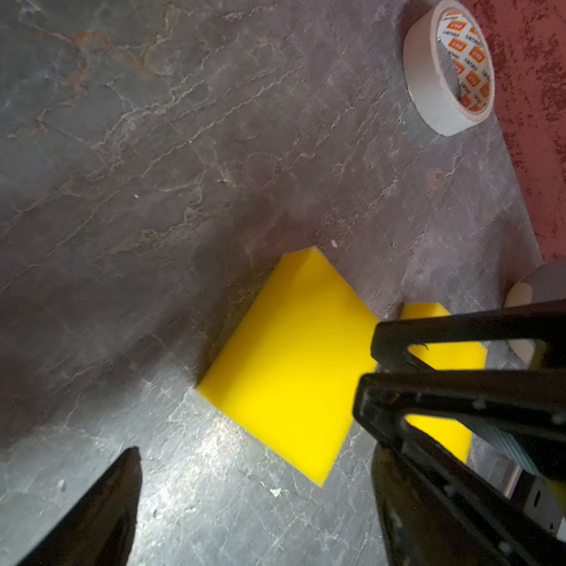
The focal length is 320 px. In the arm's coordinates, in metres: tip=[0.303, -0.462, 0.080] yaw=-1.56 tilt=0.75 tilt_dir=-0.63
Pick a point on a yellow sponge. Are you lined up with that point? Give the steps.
Yellow sponge: pixel (293, 360)
Where the gripper would land if it went straight down: (185, 411)
Offset right in the picture ≈ 0.041 m
Offset up in the picture ≈ 0.023 m
Picture right, in the arm's axes = (cos(yaw), sin(yaw)) = (cos(-1.56), sin(-1.56)) = (0.011, -1.000)
Picture up, in the arm's axes = (-sin(yaw), cos(yaw)) = (1.000, 0.011)
Move = offset right × picture right + offset up × picture up = 0.041 × (0.011, -1.000) + 0.023 × (1.000, 0.011) = (0.023, -0.041) m
New position = tip + move = (0.303, -0.462) + (0.023, -0.041) = (0.326, -0.503) m
Distance to move = √(0.023² + (-0.041)²) = 0.047 m
Lined up (within 0.02 m)? 0.047 ≥ 0.02, so no
